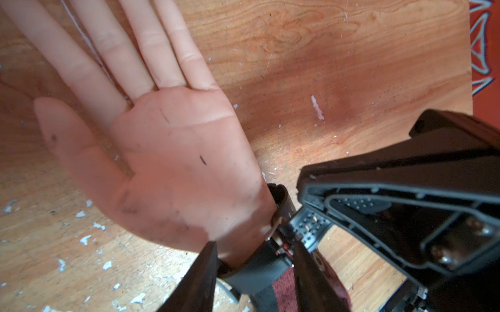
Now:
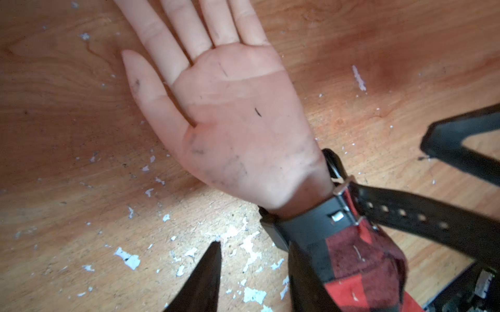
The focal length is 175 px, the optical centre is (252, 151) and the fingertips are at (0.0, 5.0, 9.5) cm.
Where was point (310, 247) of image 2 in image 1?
[258, 294]
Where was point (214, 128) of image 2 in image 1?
[153, 180]
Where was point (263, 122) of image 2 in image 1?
[208, 170]
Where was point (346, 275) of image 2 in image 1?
out of view
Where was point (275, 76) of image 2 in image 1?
[222, 122]
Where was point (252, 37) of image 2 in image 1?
[198, 80]
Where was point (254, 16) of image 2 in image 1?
[200, 60]
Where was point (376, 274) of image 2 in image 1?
out of view
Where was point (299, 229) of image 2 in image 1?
[243, 280]
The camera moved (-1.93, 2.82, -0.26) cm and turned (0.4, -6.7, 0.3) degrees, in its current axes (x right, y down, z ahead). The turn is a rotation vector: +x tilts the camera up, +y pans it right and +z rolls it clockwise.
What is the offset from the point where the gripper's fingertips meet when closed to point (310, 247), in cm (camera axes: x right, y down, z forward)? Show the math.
Same point in image 1: (258, 294)
Lens distortion: small
Corrected for the turn = (258, 294) rotated by (-0.4, 6.7, -0.3) degrees = (280, 298)
Parallax in y = 298 - 247 = 51 px
Pixels from centre = 298 - 151 = 147 px
Depth = (focal length · move down - pixels from centre · move ahead) / parallax = (175 · 2.82 - 147 · (-0.26)) / 51 = (493.5 - (-38.22)) / 51 = 531.72 / 51 = 10.4 cm
Right of the camera ≈ 3.4 cm
Down from the camera ≈ 5.4 cm
Offset = (right, down, depth) - fingertips = (3.4, 5.4, 10.4) - (0.0, 5.0, 9.5) = (3.4, 0.4, 0.9) cm
Between the fingers? maybe
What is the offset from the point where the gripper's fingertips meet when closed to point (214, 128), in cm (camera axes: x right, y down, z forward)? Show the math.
Same point in image 1: (153, 180)
Lens distortion: small
Corrected for the turn = (153, 180) rotated by (-0.4, 6.7, -0.3) degrees = (178, 180)
Parallax in y = 180 - 128 = 52 px
Pixels from centre = 180 - 151 = 29 px
Depth = (focal length · move down - pixels from centre · move ahead) / parallax = (175 · 2.82 - 29 · (-0.26)) / 52 = (493.5 - (-7.54)) / 52 = 501.04 / 52 = 9.6 cm
Right of the camera = (x - centre x) · depth / focal length = (214 - 252) · 9.6 / 175 = -2.1 cm
Down from the camera = (y - centre y) · depth / focal length = (128 - 151) · 9.6 / 175 = -1.3 cm
Offset = (right, down, depth) - fingertips = (-2.1, -1.3, 9.6) - (0.0, 5.0, 9.5) = (-2.1, -6.3, 0.1) cm
Between the fingers? no
